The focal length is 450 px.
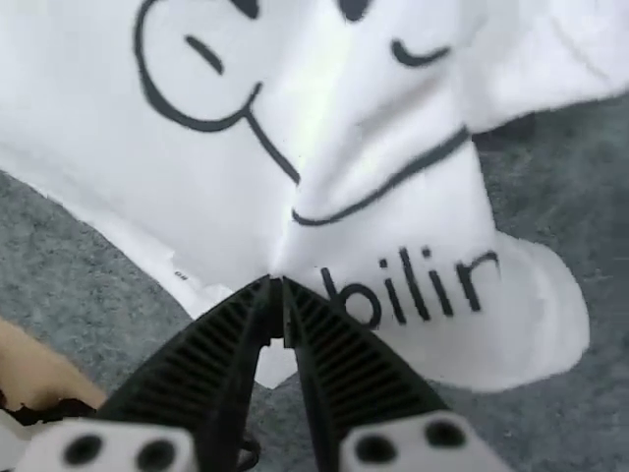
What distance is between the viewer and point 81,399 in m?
0.205

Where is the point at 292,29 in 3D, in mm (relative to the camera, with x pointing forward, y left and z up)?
(118, 4, 53)

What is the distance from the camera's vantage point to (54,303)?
0.176m

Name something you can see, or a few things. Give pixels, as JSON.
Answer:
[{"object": "white shirt", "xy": [295, 128]}]

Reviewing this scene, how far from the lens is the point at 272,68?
12.4 cm

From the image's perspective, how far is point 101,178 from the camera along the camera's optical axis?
0.146 meters

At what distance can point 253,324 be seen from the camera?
0.364 feet

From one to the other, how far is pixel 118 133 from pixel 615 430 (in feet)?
0.727

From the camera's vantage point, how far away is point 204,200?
141 mm

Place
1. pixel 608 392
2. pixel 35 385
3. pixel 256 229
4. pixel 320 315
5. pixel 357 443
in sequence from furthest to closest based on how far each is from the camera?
pixel 35 385 > pixel 608 392 > pixel 256 229 > pixel 320 315 > pixel 357 443

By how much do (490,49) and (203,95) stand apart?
78 mm

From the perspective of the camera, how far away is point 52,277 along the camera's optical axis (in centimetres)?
17.0

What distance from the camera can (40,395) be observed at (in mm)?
208

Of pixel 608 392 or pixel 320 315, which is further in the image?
pixel 608 392

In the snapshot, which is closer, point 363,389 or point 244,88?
point 363,389

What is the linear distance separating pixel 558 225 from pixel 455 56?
6.4cm

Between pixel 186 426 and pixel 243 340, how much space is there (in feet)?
0.086

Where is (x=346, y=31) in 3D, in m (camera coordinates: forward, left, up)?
(0.115, -0.010, 0.051)
